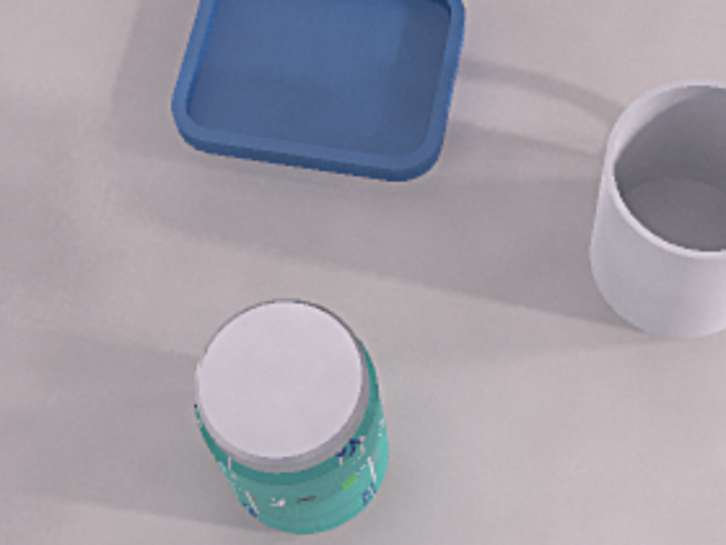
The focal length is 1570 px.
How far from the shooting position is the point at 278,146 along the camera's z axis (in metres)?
0.708

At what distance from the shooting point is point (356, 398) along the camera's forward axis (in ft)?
1.857

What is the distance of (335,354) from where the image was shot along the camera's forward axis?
1.878 feet

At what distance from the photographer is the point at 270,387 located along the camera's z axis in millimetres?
570

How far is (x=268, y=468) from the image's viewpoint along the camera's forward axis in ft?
1.859

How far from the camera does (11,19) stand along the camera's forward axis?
756 mm

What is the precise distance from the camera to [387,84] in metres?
0.727

